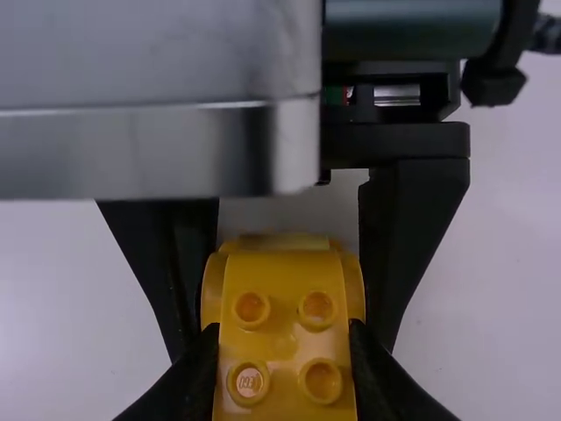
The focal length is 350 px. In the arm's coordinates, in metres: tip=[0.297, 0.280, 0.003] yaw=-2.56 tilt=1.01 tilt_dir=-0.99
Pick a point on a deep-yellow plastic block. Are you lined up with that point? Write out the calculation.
Deep-yellow plastic block: pixel (283, 294)
Spot straight below the gripper: (284, 340)
Error right in the picture ≈ 0.001 m
Error up in the picture ≈ 0.008 m
Picture right, in the arm's axes = (cos(yaw), sin(yaw)) = (cos(-2.56), sin(-2.56)) = (-0.836, -0.549)
Picture up, in the arm's axes = (-sin(yaw), cos(yaw)) = (0.549, -0.836)
Move = error right × picture right + error up × picture up = 0.001 × (-0.836, -0.549) + 0.008 × (0.549, -0.836) = (0.004, -0.007) m
New position = tip + move = (0.297, 0.280) + (0.004, -0.007) = (0.301, 0.273) m
Length of the move = √(0.004² + (-0.007)²) = 0.008 m
Lined up (within 0.02 m)? 0.008 < 0.02, so yes
